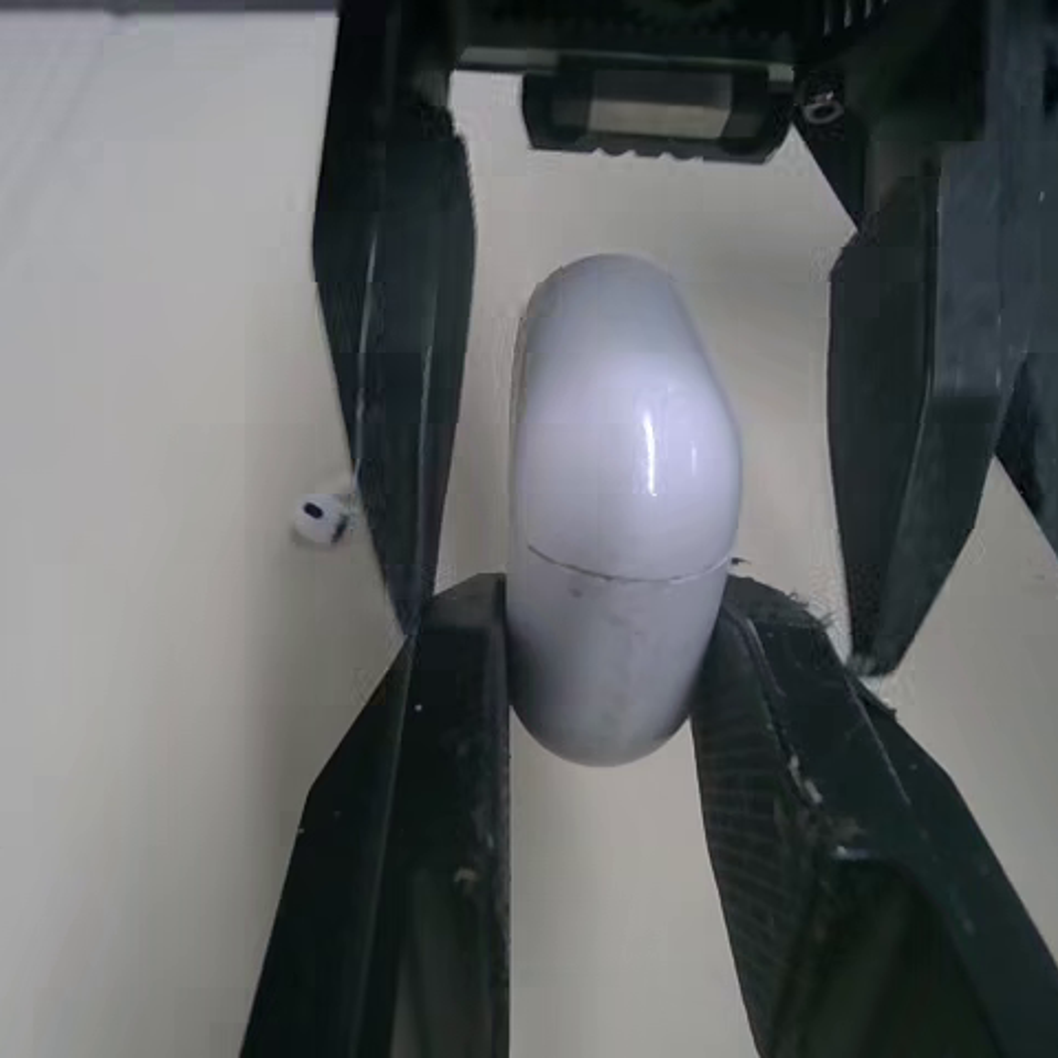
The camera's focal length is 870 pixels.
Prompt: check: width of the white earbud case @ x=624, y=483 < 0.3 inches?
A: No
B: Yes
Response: A

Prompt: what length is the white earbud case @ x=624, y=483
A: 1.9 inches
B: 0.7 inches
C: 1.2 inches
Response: A

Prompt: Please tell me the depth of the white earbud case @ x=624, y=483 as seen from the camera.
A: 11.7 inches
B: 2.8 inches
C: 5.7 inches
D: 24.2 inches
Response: B

